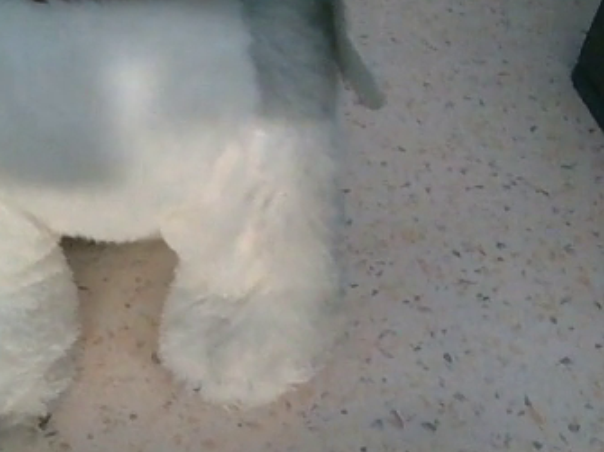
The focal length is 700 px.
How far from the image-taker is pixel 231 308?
18.2 cm

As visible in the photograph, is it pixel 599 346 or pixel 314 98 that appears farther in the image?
pixel 599 346

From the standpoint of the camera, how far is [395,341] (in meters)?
0.225

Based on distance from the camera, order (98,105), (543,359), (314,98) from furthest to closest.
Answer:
(543,359) → (314,98) → (98,105)

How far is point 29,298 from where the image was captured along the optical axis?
174 mm

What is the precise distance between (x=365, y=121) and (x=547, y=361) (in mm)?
129

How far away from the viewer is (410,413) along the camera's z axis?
8.10 inches

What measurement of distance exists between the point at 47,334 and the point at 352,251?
11.2cm

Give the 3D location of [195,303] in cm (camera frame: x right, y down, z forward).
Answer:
(-2.9, 2.1, 18.5)

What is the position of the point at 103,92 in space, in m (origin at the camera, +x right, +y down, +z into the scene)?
(-0.038, -0.026, 0.135)

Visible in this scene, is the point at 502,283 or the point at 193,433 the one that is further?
the point at 502,283

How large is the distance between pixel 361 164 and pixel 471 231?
51mm

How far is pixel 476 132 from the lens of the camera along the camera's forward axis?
1.007ft

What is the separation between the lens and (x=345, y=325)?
0.228 m

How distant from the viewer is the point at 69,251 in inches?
9.43

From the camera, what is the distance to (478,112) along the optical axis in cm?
31.8

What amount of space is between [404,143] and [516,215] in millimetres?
55

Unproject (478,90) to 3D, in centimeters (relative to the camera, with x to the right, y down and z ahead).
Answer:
(7.7, -5.9, 32.9)

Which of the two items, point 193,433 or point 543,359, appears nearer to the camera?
point 193,433

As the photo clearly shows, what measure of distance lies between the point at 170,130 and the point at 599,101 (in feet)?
0.761

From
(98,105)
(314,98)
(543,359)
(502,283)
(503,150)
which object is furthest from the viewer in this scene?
(503,150)

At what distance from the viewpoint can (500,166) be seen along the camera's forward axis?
292 mm

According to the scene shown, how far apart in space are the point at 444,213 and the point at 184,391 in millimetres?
121
